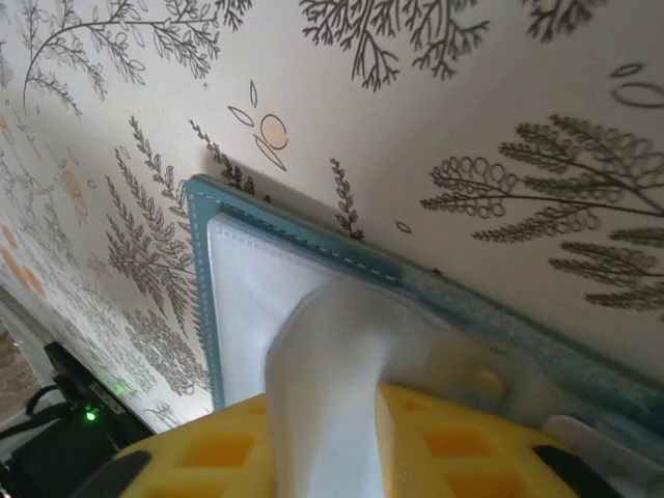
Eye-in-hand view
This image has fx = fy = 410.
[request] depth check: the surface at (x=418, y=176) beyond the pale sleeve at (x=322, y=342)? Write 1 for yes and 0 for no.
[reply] 0
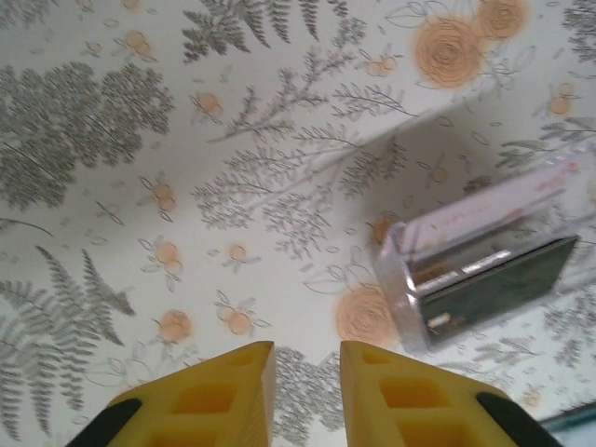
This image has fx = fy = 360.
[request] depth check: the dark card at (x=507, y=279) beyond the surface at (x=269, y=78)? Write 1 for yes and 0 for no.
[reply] 0
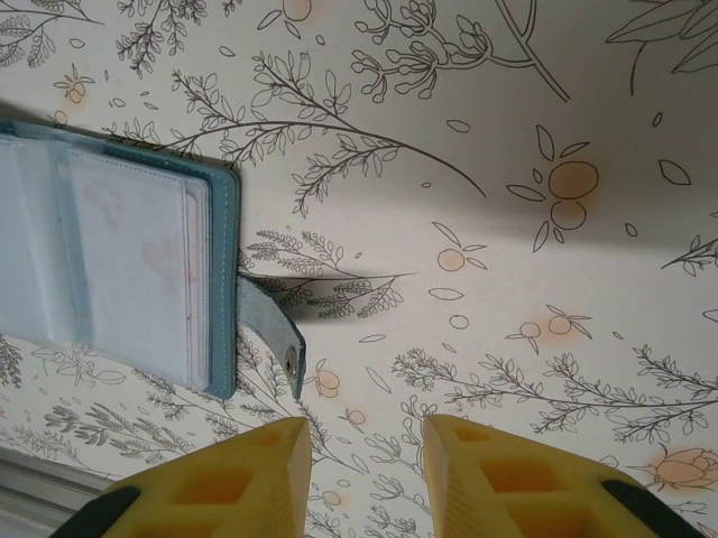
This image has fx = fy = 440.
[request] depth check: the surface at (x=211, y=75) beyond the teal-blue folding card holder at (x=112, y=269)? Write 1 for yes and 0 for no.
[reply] 0
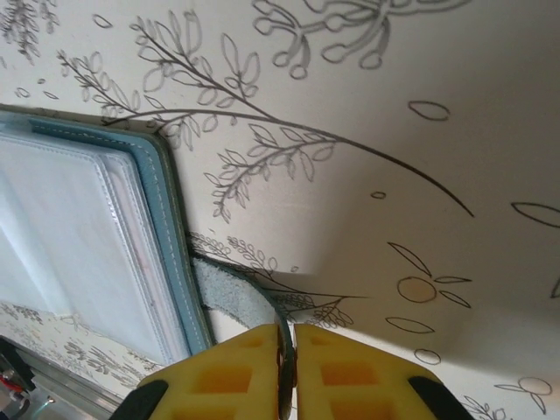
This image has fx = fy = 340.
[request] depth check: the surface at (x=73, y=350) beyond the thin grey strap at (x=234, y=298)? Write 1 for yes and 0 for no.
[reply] 1
